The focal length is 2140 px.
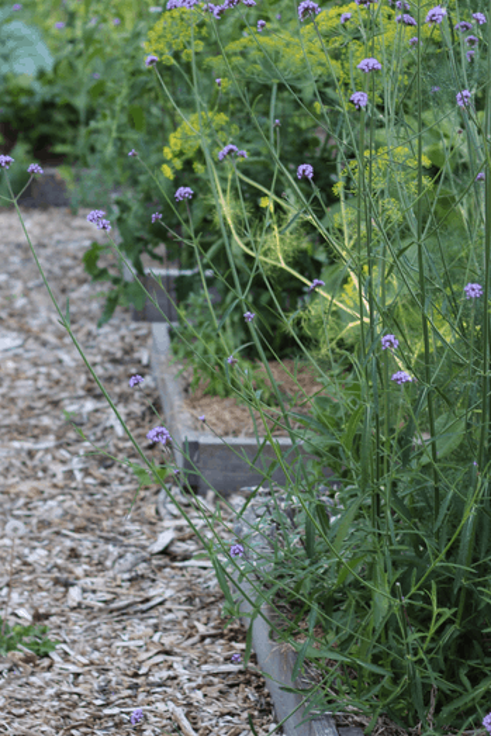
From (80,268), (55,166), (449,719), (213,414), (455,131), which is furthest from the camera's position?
(55,166)

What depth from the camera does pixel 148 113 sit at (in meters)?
7.97

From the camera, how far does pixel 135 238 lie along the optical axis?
741 cm

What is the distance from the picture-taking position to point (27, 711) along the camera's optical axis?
475 cm

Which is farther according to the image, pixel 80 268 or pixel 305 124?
pixel 80 268

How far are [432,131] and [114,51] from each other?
2803mm

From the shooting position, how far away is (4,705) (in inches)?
188

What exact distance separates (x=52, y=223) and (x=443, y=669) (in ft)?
22.8

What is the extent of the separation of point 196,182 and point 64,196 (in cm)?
403

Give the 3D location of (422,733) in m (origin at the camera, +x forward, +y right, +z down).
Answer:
(3.70, 0.30, 0.63)

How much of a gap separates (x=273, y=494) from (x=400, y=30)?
99 centimetres

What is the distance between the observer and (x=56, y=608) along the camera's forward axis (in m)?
5.56

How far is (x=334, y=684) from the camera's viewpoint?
162 inches

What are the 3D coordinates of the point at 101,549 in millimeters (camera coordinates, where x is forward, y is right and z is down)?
(6087, -407, 515)

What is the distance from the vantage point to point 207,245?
717 cm

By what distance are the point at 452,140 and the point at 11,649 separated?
5.70 ft

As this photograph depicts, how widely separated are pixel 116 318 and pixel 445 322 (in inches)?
181

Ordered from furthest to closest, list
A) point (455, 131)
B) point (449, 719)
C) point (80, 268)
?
point (80, 268), point (455, 131), point (449, 719)

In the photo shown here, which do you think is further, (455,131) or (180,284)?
(180,284)

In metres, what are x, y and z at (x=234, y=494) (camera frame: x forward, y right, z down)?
(6.19, -0.03, 0.36)

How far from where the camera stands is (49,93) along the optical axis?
11.2 metres

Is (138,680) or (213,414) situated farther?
(213,414)

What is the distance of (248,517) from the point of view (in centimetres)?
532
